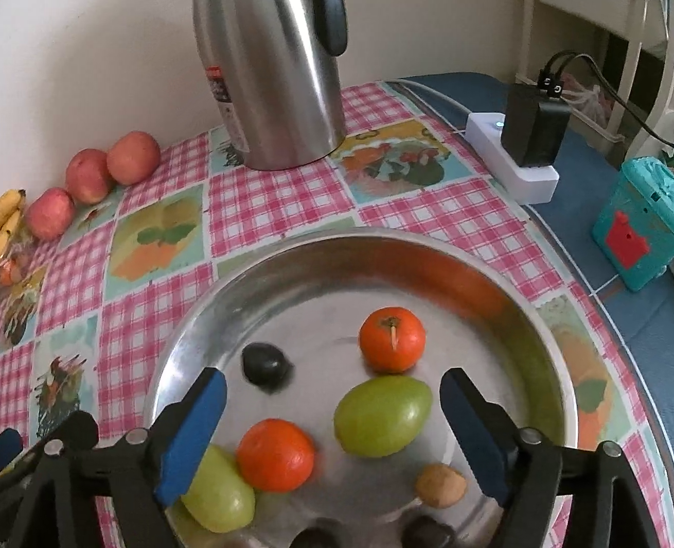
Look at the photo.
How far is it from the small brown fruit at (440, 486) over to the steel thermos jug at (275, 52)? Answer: approximately 315 mm
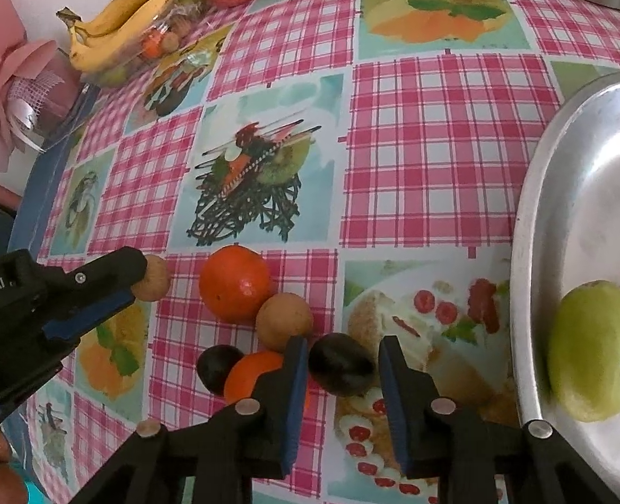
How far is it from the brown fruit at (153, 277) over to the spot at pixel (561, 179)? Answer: approximately 192 mm
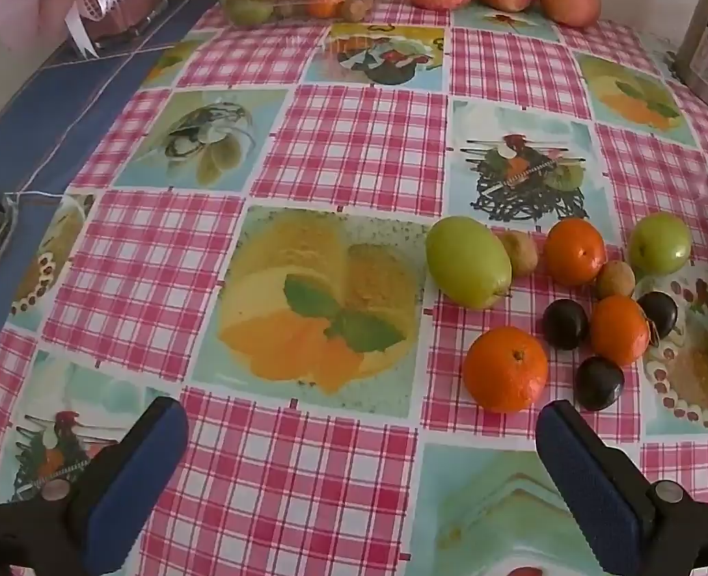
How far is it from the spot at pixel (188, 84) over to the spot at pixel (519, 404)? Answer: approximately 367 mm
